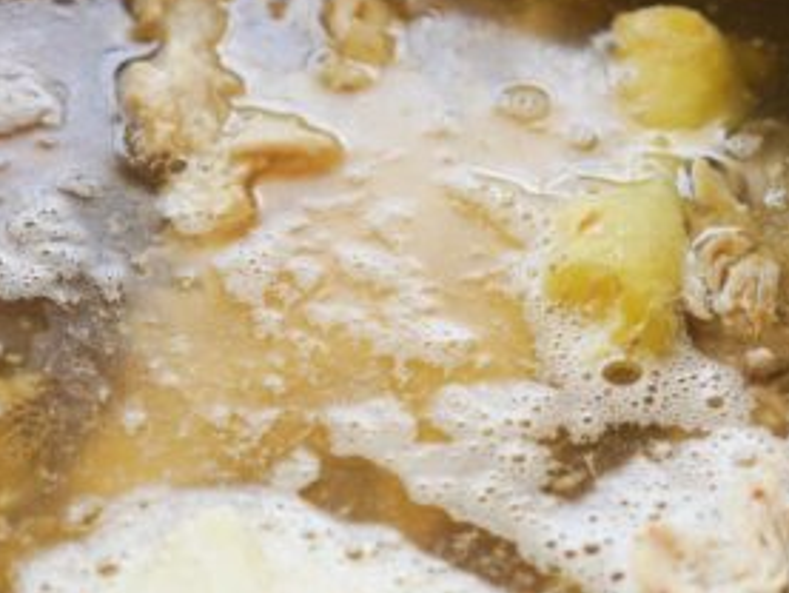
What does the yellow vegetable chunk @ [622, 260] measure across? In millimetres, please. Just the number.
22
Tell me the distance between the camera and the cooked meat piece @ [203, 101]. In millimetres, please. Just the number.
594
